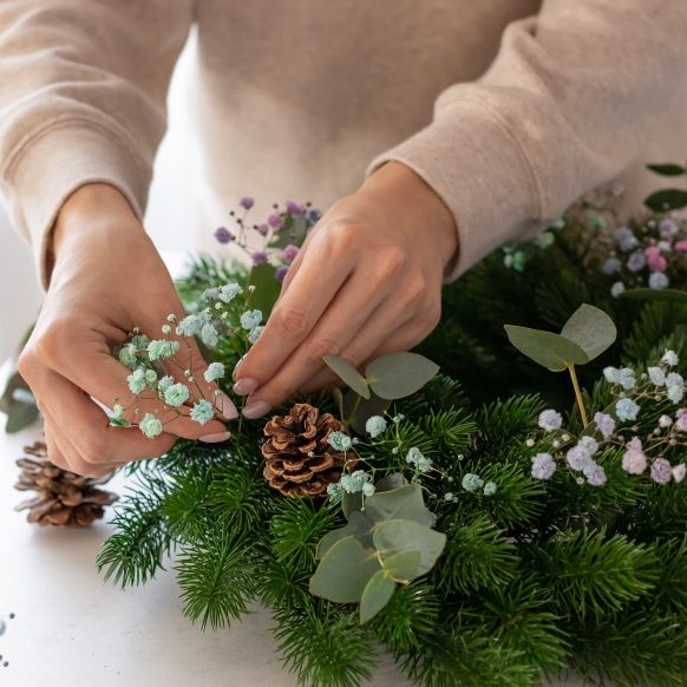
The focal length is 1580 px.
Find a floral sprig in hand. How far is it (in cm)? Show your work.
Location: (182, 365)
Edge pixels: (124, 425), (253, 287)
Apparent size = √((253 - 124)² + (425 - 287)²) = 189 px
Actual size ≈ 9.7 cm
Depth = focal length × actual size / apparent size = 1580 × 9.7 / 189 = 81.1 cm
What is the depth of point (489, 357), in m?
0.968
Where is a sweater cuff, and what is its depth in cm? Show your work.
Location: (473, 177)
Edge pixels: (438, 113), (511, 239)
Apparent size = √((511 - 438)² + (239 - 113)²) = 146 px
Actual size ≈ 8.7 cm
Depth = focal length × actual size / apparent size = 1580 × 8.7 / 146 = 94.2 cm
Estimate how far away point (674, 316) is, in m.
0.929
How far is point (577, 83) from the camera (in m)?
1.014
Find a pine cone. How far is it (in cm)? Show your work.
Location: (59, 492)
Edge pixels: (18, 465), (102, 515)
Apparent size = √((102 - 18)² + (515 - 465)²) = 98 px
Actual size ≈ 5.6 cm
Depth = focal length × actual size / apparent size = 1580 × 5.6 / 98 = 90.3 cm
